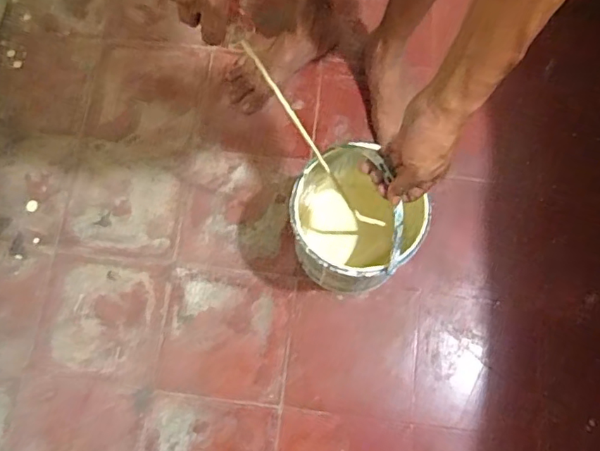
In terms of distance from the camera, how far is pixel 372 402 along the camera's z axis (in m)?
0.804

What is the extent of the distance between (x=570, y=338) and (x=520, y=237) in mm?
188

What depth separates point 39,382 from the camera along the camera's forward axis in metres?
0.806

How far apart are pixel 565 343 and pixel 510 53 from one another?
57.5 cm

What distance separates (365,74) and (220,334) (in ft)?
1.669

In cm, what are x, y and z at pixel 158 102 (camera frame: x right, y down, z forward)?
(-24.8, -21.6, 92.4)

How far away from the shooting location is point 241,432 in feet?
2.591

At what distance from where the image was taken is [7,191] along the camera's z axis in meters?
0.889

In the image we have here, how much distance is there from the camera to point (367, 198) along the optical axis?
2.692 feet

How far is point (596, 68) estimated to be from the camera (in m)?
0.884

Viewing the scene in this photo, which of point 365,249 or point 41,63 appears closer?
point 365,249

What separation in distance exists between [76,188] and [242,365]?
40.8 cm

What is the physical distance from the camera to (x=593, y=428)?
0.786 m

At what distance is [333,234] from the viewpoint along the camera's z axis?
0.843 meters

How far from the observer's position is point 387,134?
0.870m

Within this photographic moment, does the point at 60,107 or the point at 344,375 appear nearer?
the point at 344,375

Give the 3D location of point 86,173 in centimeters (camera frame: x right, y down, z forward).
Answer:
(-36.2, -8.9, 89.3)

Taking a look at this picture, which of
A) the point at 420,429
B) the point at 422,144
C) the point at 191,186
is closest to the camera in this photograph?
the point at 422,144

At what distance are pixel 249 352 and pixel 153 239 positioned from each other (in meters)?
0.242

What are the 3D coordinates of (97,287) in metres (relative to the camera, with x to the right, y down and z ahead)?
(-0.323, 0.098, 0.839)

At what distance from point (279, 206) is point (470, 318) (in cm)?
35.4

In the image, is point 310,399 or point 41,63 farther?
point 41,63

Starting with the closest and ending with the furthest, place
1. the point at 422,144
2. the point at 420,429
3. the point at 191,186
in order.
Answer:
the point at 422,144, the point at 420,429, the point at 191,186
